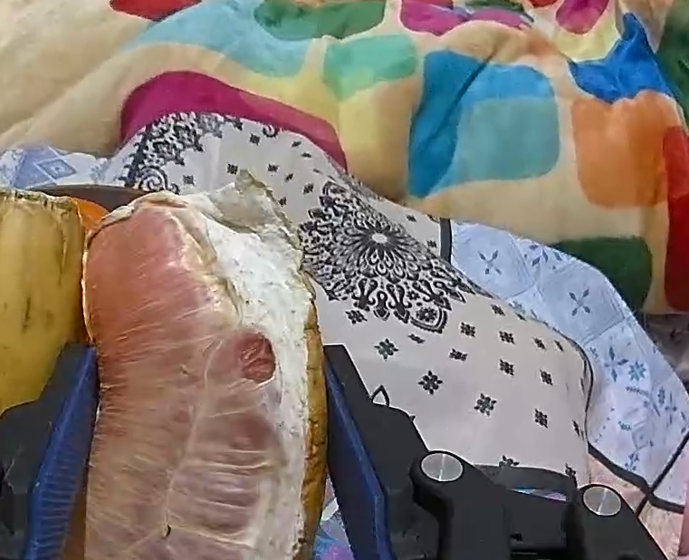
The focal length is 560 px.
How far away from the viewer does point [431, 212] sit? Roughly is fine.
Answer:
Around 376 millimetres
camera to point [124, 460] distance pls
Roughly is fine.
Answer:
Around 96 millimetres
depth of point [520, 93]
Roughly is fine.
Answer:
Around 412 millimetres
